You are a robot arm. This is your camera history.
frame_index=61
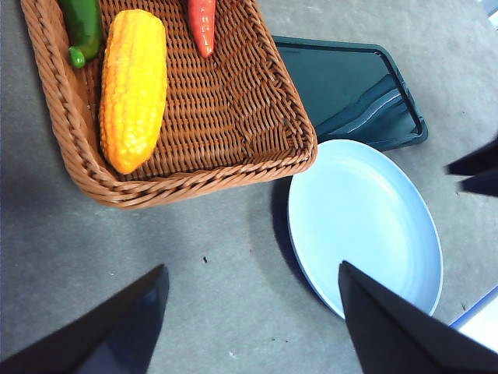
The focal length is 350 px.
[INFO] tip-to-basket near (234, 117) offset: 0.022 meters left / 0.012 meters up / 0.256 meters forward.
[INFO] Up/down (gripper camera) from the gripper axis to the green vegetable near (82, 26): Up.
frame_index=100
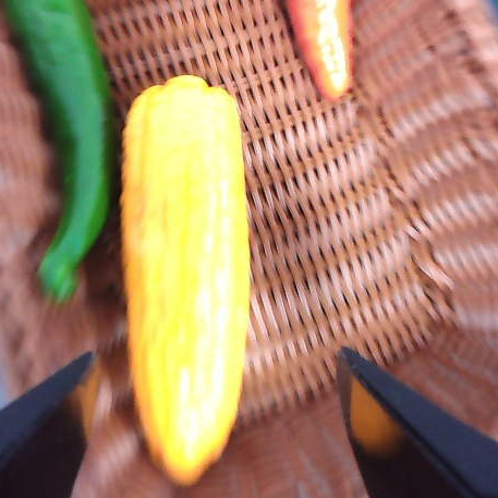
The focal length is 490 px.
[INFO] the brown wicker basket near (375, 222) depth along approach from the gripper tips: 0.103 meters.
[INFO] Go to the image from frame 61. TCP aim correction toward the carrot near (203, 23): 0.053 meters left / 0.100 meters up.
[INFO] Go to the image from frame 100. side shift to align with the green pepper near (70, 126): 0.060 meters left.
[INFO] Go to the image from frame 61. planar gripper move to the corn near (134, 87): 0.089 meters left / 0.049 meters up.
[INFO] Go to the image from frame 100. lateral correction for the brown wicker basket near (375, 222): Right.
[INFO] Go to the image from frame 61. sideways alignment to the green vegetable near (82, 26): 0.136 meters left.
